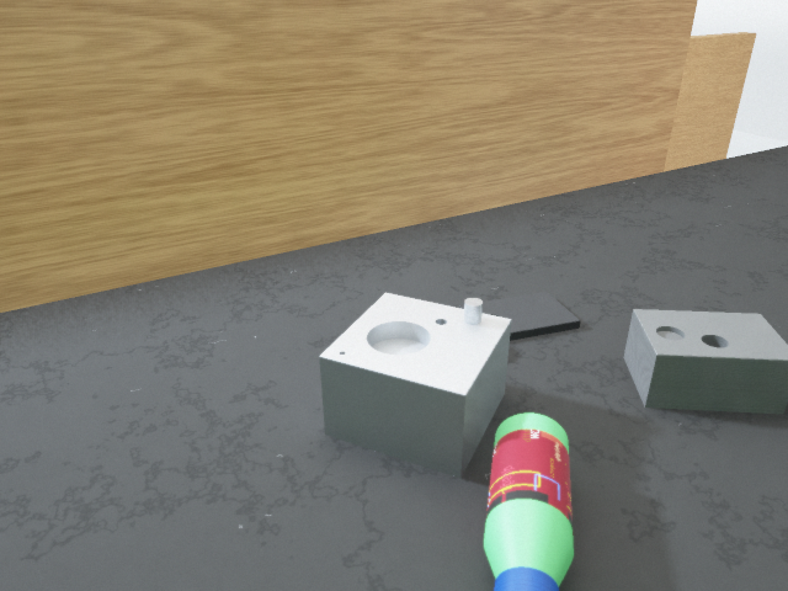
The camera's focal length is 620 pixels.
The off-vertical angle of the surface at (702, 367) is 0 deg.
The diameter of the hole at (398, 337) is 4.3 cm.
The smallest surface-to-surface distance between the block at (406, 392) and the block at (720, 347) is 10.1 cm.
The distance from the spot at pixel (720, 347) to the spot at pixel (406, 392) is 24.3 cm.
